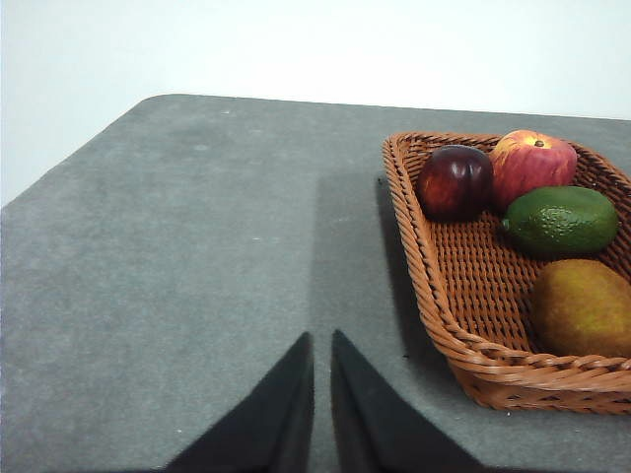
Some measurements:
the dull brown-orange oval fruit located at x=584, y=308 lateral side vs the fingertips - right
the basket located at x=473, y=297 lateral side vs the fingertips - right
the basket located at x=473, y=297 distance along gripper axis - 17.4 cm
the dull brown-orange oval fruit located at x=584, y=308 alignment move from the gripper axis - 13.9 cm to the right, then 5.0 cm down
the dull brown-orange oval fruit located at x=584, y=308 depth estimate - 24.2 cm
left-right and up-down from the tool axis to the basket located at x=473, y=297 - 10.4 cm to the right, then 7.8 cm down
